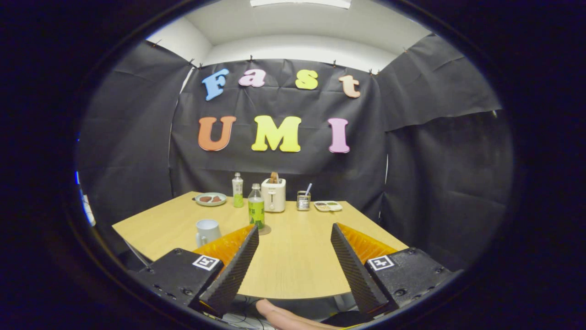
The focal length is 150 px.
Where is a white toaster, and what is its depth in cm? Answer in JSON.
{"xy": [274, 195], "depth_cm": 74.7}
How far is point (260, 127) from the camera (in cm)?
102.4
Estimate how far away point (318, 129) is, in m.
1.049
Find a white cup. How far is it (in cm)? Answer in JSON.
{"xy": [207, 230], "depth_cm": 34.0}
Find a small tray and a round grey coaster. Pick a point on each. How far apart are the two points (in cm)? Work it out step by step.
Small tray: at (328, 206), depth: about 80.4 cm
Round grey coaster: at (266, 229), depth: about 52.8 cm
Difference across the image: about 29.9 cm
Depth difference = 80.4 - 52.8 = 27.6 cm
Distance = sqrt(difference across the image^2 + depth difference^2) = sqrt(29.9^2 + 27.6^2) = 40.7 cm
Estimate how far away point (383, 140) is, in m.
1.029
